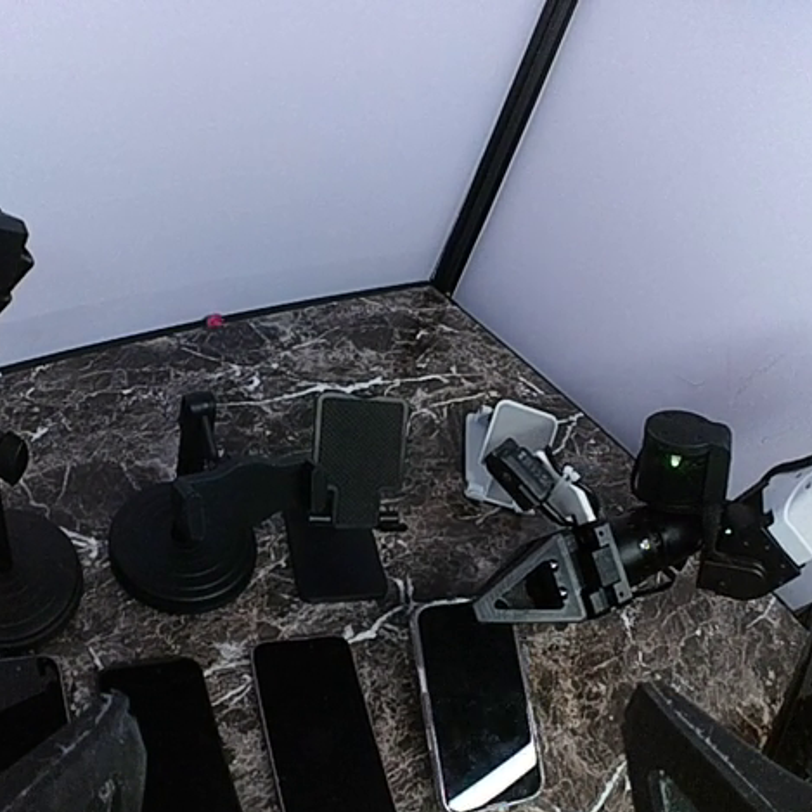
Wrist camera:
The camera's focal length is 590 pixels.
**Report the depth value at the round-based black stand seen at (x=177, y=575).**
38.8 cm.

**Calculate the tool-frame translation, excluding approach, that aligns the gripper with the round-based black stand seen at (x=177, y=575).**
Left by 14.0 cm / down by 17.1 cm.

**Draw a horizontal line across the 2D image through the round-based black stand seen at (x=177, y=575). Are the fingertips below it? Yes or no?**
Yes.

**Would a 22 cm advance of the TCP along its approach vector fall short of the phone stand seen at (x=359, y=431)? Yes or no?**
Yes.

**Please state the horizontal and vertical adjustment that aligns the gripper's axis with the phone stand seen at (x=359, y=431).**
Left by 1.4 cm / down by 9.0 cm.

